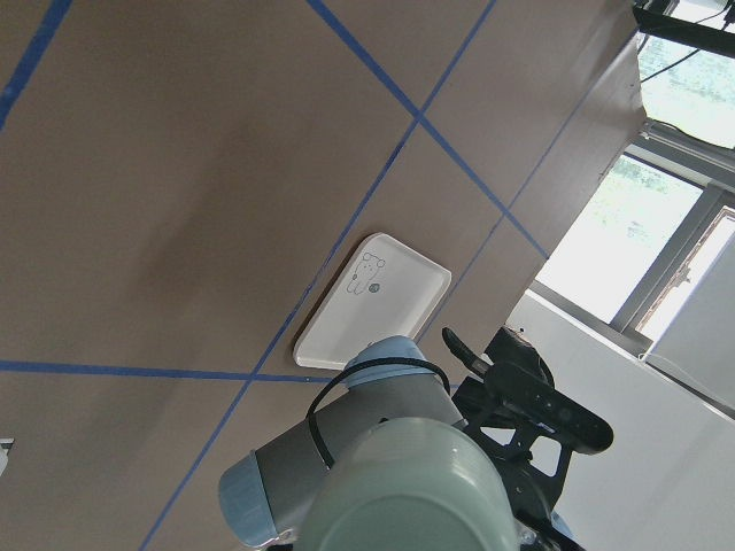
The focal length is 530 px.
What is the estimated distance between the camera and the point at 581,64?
88.5cm

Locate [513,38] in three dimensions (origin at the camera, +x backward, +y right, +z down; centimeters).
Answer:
(-70.6, 19.4, -31.8)

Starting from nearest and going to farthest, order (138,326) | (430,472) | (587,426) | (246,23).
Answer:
1. (430,472)
2. (587,426)
3. (246,23)
4. (138,326)

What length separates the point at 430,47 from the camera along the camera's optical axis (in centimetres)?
60.1

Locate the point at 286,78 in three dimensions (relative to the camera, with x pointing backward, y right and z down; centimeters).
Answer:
(-48.8, -7.4, -18.3)

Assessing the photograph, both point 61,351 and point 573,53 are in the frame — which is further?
point 573,53

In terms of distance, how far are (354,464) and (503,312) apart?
111.3cm

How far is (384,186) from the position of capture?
26.92 inches

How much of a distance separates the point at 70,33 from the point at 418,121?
405mm

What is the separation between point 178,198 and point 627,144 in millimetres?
1146

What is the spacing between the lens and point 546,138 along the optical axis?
940mm

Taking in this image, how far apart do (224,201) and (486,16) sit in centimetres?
39.2

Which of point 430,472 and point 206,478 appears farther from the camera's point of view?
point 206,478

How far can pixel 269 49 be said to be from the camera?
1.508ft

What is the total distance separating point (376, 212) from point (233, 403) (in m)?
0.317

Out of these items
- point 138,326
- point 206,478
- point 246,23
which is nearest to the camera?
point 246,23

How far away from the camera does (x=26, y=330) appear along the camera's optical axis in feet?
1.453

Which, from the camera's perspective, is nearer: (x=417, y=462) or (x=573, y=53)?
(x=417, y=462)

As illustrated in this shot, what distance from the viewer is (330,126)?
0.560m

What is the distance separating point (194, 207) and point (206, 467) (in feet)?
1.393

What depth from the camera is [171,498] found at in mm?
733

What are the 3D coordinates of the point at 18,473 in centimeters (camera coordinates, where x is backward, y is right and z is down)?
(-51.9, -34.2, 19.2)

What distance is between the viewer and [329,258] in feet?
2.247
